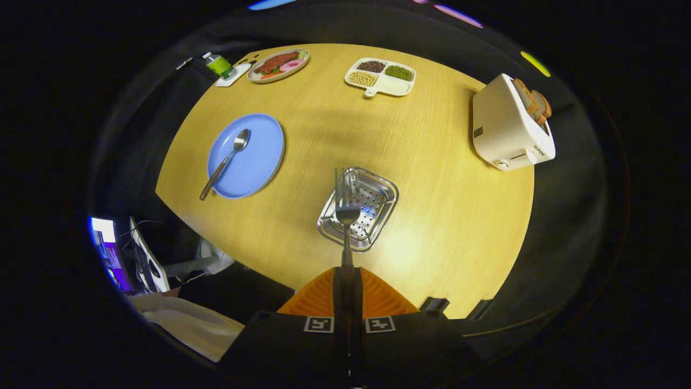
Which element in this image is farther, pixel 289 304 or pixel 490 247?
pixel 490 247

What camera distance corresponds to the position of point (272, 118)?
0.299 metres

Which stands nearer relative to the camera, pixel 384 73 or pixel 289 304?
pixel 289 304

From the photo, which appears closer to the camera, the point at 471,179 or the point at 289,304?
the point at 289,304

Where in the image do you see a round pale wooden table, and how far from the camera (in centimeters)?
(432, 178), 29.3 centimeters

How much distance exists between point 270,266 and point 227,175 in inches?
9.42

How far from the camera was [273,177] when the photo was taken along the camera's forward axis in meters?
0.313

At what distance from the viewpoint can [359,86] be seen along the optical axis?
0.310 metres

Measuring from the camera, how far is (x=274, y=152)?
1.020ft

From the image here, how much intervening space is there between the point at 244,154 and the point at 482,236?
0.528m

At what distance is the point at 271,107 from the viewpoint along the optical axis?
1.098ft

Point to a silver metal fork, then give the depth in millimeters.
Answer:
(346, 213), 178 millimeters

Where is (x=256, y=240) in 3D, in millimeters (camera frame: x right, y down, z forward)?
(-185, 87, 307)

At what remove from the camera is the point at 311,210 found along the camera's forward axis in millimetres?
301

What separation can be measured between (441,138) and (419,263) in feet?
0.913

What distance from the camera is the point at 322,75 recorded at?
0.340m

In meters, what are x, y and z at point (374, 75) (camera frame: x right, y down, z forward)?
(0.057, -0.338, 0.310)

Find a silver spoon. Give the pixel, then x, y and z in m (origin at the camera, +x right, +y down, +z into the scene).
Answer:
(227, 160), at (-0.267, -0.102, 0.308)

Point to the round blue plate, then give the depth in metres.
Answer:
(259, 156), 0.315 metres

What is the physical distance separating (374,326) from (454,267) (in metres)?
0.287

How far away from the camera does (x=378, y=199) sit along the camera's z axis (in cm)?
27.0

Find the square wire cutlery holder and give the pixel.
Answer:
[378,186]
